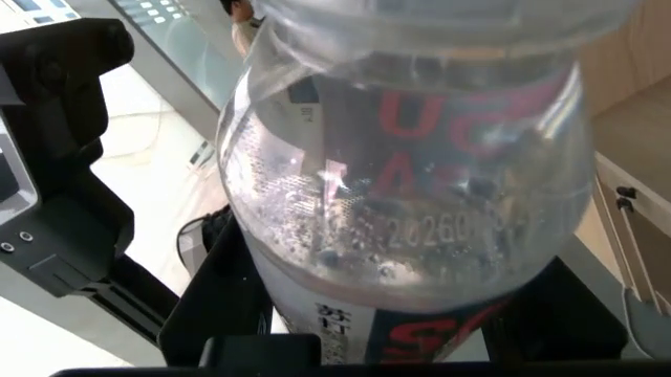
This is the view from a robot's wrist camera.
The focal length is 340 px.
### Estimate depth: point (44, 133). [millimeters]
approx. 185 mm

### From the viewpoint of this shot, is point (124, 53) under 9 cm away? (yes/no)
no

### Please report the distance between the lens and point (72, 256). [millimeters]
approx. 237 mm

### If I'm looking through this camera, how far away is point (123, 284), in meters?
approx. 0.27 m

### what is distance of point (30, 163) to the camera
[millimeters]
approx. 187 mm

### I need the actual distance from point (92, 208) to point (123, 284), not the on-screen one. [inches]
approx. 3 in

